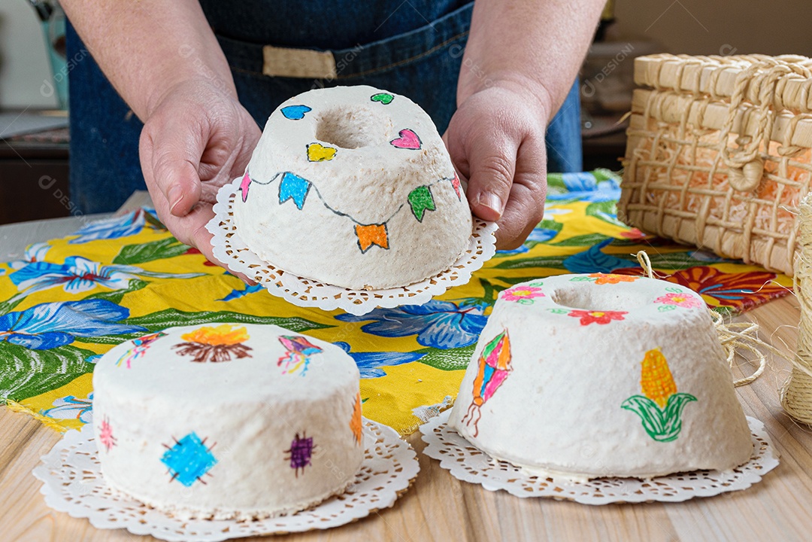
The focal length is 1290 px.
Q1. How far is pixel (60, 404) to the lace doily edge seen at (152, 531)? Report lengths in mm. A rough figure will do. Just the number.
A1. 218

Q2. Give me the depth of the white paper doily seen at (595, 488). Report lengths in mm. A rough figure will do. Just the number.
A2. 862

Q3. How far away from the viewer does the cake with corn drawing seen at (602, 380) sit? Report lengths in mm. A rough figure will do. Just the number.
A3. 862

